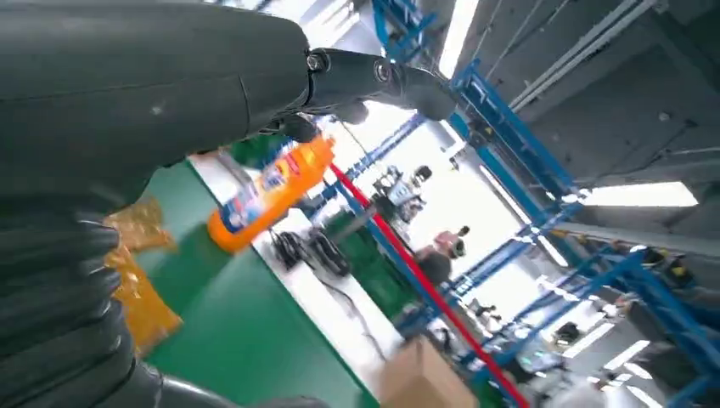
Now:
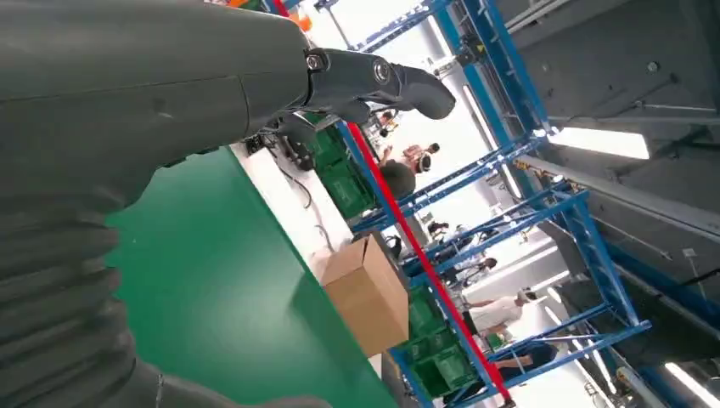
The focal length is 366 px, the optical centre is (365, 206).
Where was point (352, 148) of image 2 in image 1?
[383, 243]
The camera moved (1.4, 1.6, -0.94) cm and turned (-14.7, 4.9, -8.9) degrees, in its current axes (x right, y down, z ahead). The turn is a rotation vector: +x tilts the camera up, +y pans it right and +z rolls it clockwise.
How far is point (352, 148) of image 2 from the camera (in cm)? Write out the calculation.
In image 1: (383, 243)
Lens distortion: small
Without the rotation = (383, 243) rotated by (14.7, -4.9, 8.9) degrees = (353, 149)
Shift in x = 353 - 352 = 1 px, too small to triangulate
Estimated depth ≈ 242.3 cm
